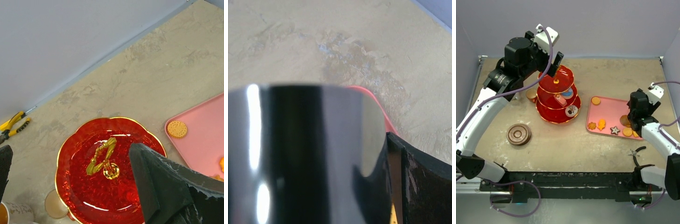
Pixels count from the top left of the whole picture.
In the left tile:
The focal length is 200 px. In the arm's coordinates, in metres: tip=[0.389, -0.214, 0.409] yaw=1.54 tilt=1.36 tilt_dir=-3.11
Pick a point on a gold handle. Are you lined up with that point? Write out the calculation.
Gold handle: pixel (101, 156)
Where the gripper would land if lowered vertically: (105, 186)
Offset right in the picture ~ -0.003 m
Offset up in the picture ~ 0.042 m
Picture right, in the arm's axes = (cos(yaw), sin(yaw)) = (cos(1.54), sin(1.54)) = (0.031, 1.000)
Picture up, in the arm's axes = (-sin(yaw), cos(yaw)) = (-1.000, 0.031)
Move = offset right * picture right + offset up * picture up = -0.003 * (0.031, 1.000) + 0.042 * (-1.000, 0.031) = (-0.042, -0.002) m
Target = tip + move = (0.389, -0.214) + (-0.042, -0.002) = (0.347, -0.216) m
Distance to move = sqrt((-0.042)**2 + (-0.002)**2) = 0.042 m
Lined up (within 0.02 m)? 0.042 >= 0.02, so no
